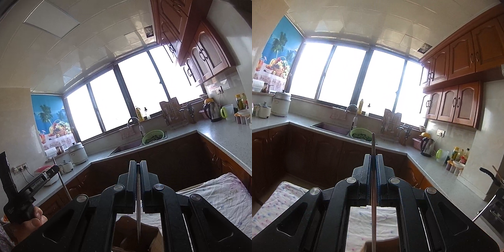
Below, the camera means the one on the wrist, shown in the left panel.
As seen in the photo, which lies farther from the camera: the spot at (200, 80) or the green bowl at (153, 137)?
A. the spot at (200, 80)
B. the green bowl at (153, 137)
B

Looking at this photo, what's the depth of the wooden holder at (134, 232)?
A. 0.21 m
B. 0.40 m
A

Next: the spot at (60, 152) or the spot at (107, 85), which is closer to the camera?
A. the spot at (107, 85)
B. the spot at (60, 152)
B

